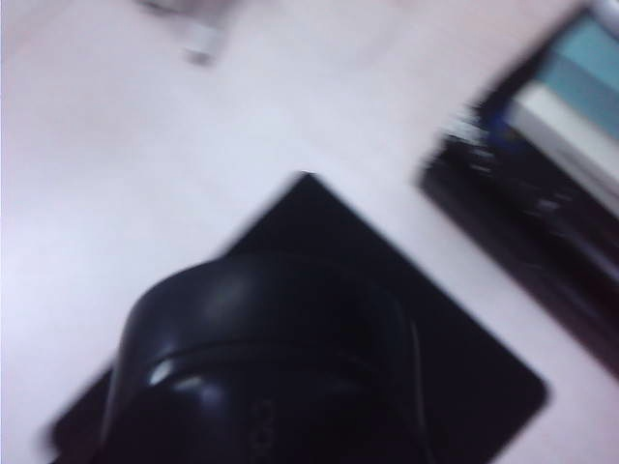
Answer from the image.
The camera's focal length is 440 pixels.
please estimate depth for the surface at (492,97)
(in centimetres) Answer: 20.6
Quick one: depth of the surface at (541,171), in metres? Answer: 0.194
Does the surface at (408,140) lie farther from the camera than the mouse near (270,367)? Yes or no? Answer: yes
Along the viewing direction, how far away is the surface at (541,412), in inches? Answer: 8.4
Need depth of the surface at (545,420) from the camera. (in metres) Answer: 0.213
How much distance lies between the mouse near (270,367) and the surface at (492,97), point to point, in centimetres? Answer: 18.4
